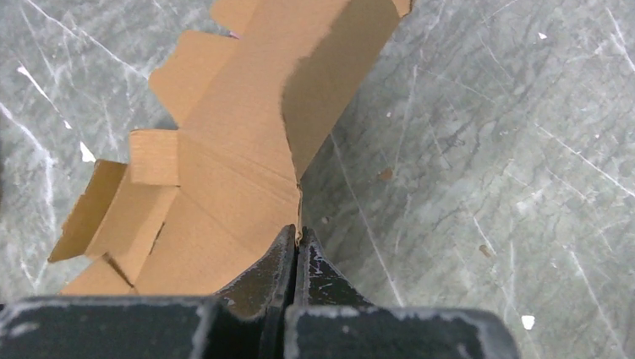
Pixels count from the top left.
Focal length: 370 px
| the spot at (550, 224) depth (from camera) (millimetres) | 262 |
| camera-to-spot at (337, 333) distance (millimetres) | 32 |
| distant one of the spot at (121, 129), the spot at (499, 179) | spot at (121, 129) |
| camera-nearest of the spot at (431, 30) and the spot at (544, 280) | spot at (544, 280) |
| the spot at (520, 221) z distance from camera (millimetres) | 265 |
